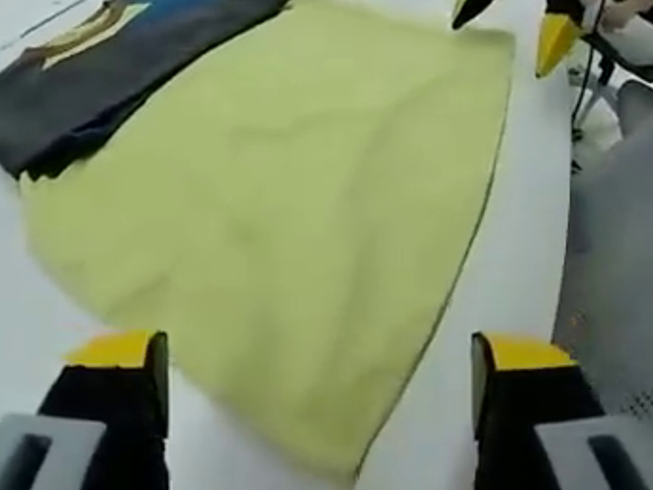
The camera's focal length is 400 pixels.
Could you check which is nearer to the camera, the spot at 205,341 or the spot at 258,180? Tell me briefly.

The spot at 205,341, I think.

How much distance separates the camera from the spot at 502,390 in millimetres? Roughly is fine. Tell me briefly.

That's 88 mm.

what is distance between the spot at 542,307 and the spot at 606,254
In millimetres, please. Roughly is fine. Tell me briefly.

~53 mm

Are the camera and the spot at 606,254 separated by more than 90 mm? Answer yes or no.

Yes

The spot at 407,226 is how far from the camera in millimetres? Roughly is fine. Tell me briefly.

Estimated at 194 mm.

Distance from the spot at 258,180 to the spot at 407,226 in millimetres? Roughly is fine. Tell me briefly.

I'd say 81 mm.

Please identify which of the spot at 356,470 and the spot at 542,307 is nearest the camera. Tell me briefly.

The spot at 356,470 is closest.

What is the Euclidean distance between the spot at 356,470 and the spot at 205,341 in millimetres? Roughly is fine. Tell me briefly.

Around 79 mm.

